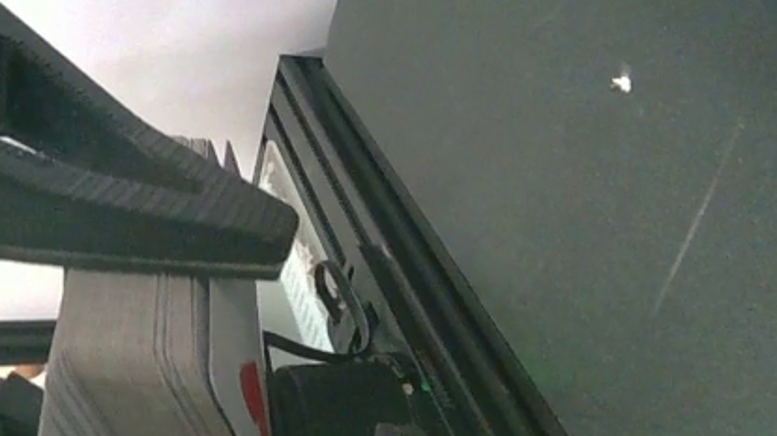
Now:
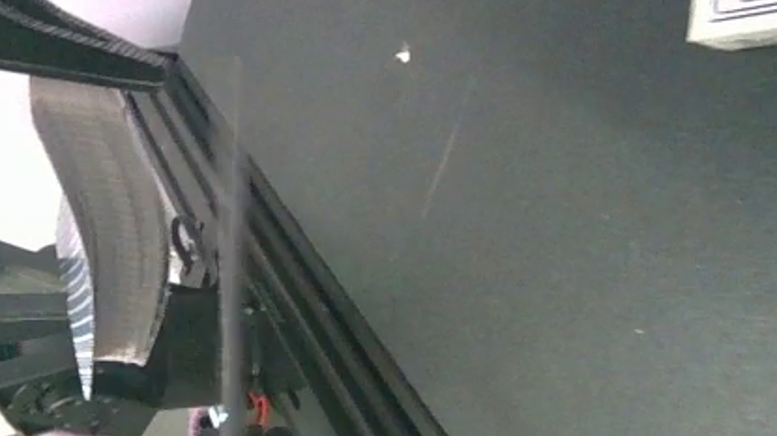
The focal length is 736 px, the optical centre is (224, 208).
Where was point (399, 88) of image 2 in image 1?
[618, 128]
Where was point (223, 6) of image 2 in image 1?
[376, 7]
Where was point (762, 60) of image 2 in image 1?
out of view
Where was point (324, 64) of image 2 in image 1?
[506, 86]
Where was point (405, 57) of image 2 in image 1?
[625, 85]
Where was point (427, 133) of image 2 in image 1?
[661, 195]
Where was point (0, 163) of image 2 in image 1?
hidden
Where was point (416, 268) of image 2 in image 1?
[643, 377]
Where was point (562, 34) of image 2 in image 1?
out of view
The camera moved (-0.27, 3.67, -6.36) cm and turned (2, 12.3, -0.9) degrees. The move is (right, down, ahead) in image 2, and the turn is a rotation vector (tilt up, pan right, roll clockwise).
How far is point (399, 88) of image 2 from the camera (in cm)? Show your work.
Match in image 1: (618, 128)
Lens distortion: small
Without the rotation = (618, 128) rotated by (-2, -12.3, 0.9) degrees = (433, 164)
Disparity in y = 164 - 88 = 76 px
Pixels from centre = 164 - 208 = -44 px
Depth = (focal length × move down - pixels from centre × move ahead) / disparity = (736 × 3.67 - (-44) × (-6.36)) / 76 = (2701.12 - 279.84) / 76 = 2421.28 / 76 = 31.9 cm
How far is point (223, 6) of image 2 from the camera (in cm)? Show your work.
Match in image 1: (376, 7)
Lens distortion: small
Without the rotation = (376, 7) rotated by (-2, -12.3, 0.9) degrees = (218, 39)
Disparity in y = 39 - 6 = 33 px
Pixels from centre = 39 - 208 = -169 px
Depth = (focal length × move down - pixels from centre × move ahead) / disparity = (736 × 3.67 - (-169) × (-6.36)) / 33 = (2701.12 - 1074.84) / 33 = 1626.28 / 33 = 49.3 cm
